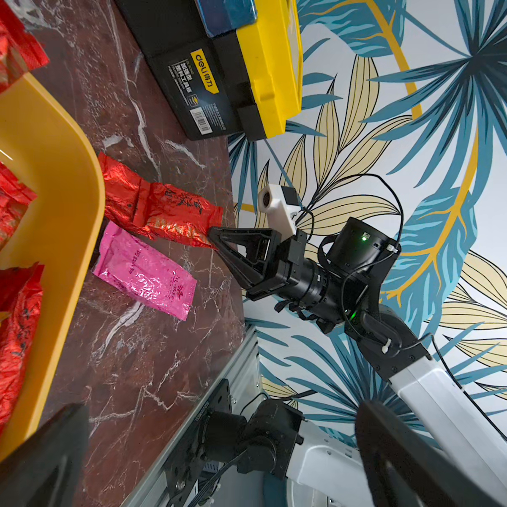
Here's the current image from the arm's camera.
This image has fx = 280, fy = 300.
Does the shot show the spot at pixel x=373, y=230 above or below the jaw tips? The spot at pixel x=373, y=230 appears above the jaw tips in the shot.
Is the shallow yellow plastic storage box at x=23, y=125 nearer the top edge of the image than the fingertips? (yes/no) Yes.
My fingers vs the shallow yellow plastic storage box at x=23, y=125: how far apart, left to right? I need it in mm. Best guess: 132 mm left.
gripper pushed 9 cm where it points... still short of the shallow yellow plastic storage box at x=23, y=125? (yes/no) yes
